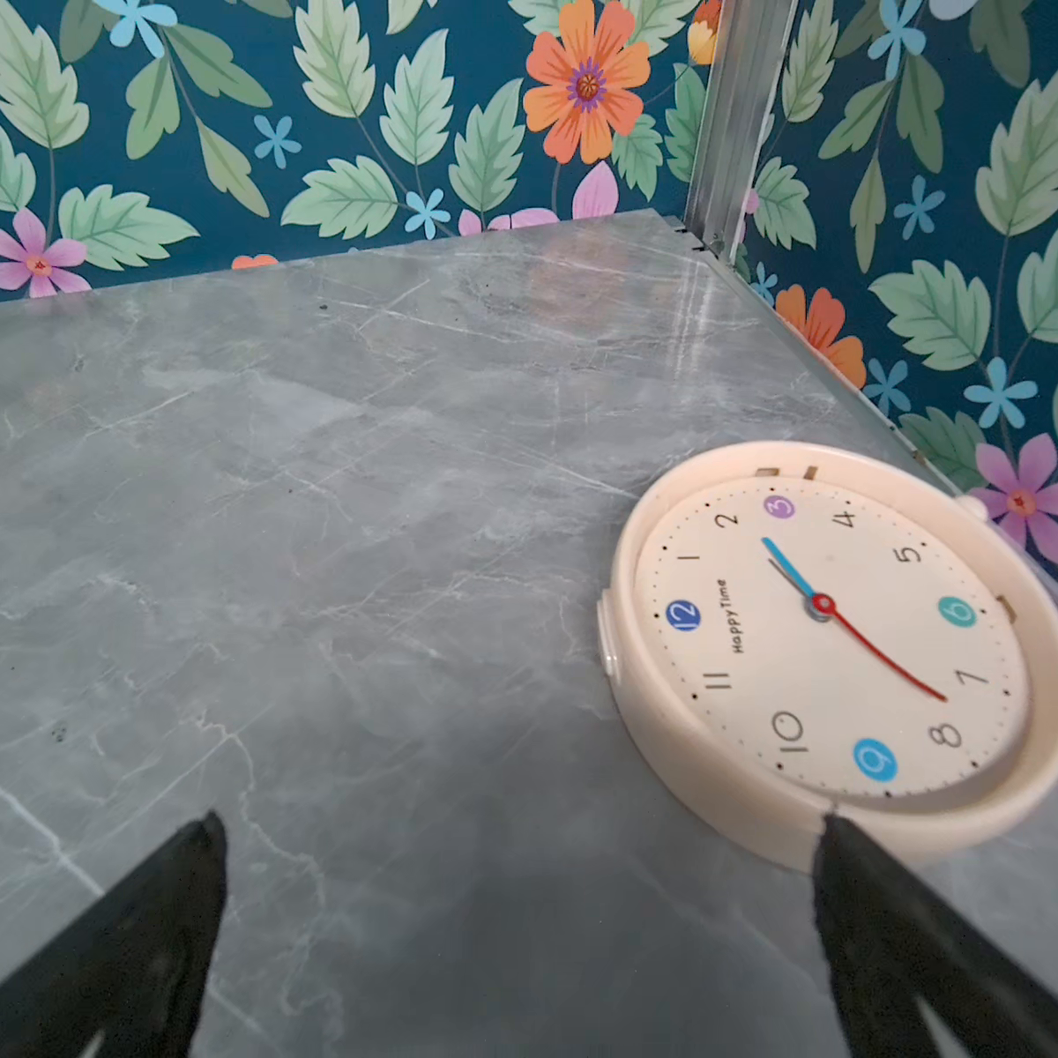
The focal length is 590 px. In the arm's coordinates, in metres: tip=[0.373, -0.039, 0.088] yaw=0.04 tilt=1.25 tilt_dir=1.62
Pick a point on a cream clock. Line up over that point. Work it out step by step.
Cream clock: at (825, 631)
Going straight down, the gripper lands at: (514, 963)
Gap right in the picture ≈ 0.090 m
Gap up in the picture ≈ 0.067 m
Picture right, in the arm's axes = (cos(yaw), sin(yaw)) = (cos(0.04), sin(0.04)) = (0.999, 0.040)
Picture up, in the arm's axes = (-sin(yaw), cos(yaw)) = (-0.040, 0.999)
Move = gap right × picture right + gap up × picture up = 0.090 × (0.999, 0.040) + 0.067 × (-0.040, 0.999) = (0.087, 0.071) m
Target = tip + move = (0.373, -0.039) + (0.087, 0.071) = (0.460, 0.032) m
Length of the move = √(0.087² + 0.071²) = 0.112 m
Lined up before the move (within 0.02 m)? 0.112 ≥ 0.02, so no
